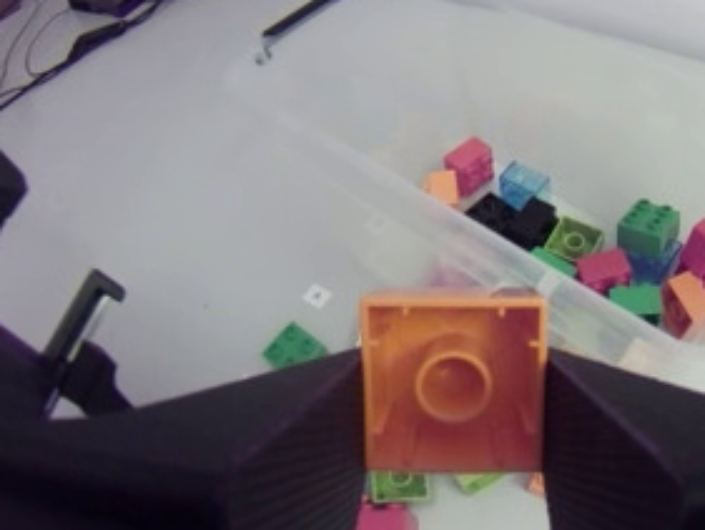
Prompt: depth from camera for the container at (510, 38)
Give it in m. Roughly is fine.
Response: 0.34

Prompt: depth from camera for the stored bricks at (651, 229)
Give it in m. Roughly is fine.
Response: 0.31

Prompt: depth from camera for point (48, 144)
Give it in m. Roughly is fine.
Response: 0.67

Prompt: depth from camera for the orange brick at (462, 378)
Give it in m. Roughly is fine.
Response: 0.09

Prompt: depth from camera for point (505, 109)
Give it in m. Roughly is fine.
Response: 0.39

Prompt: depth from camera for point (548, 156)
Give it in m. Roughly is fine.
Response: 0.38

